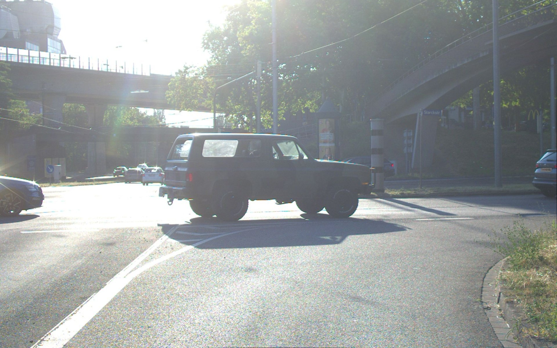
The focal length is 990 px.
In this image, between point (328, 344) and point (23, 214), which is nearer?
point (328, 344)

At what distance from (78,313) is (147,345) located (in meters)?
1.77

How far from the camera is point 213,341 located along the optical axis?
8.13 meters

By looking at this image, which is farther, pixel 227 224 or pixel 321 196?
pixel 321 196

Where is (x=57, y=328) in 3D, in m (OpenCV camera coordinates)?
(-1.91, 1.37, 8.68)

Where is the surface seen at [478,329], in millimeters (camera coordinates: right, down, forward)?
(1803, 1404, 8868)

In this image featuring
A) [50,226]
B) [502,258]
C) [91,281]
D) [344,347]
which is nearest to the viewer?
[344,347]

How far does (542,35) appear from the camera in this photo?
1715 inches

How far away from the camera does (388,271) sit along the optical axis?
42.7ft

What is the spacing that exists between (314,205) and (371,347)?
1633cm

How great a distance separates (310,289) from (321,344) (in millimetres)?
3235

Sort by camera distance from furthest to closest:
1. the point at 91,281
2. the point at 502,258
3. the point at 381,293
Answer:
the point at 502,258
the point at 91,281
the point at 381,293

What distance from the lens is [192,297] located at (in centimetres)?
1053

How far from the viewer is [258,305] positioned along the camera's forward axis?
9963 millimetres

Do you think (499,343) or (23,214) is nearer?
(499,343)

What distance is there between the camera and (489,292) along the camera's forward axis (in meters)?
11.2

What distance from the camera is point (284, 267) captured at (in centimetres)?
1328

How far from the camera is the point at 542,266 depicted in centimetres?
1177

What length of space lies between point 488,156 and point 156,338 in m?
67.5

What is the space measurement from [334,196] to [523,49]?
2938 centimetres

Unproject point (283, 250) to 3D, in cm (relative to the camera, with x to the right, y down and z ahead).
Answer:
(10, 125, 1559)

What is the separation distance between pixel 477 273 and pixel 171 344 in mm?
6058

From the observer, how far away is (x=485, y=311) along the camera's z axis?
385 inches
